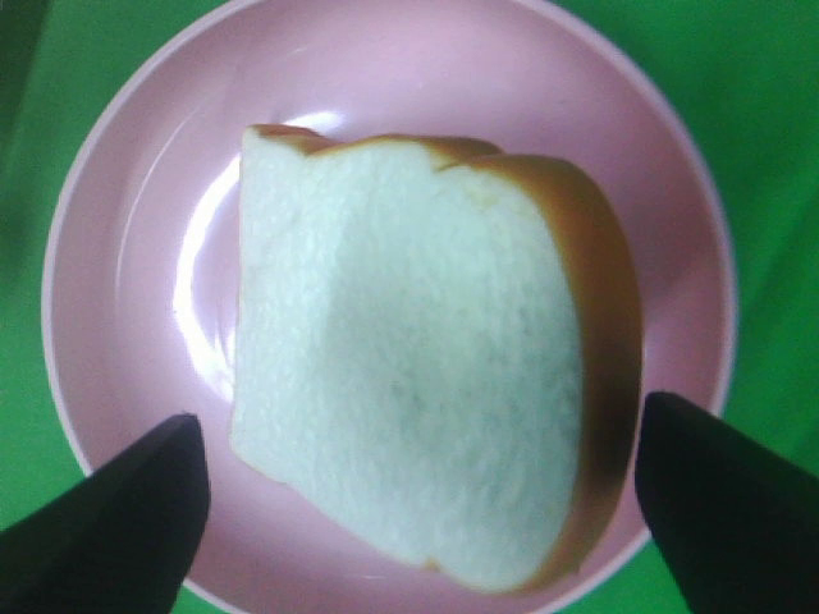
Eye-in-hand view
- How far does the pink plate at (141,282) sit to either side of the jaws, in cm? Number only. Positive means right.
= -9
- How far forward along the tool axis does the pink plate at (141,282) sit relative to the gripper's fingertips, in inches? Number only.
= 4
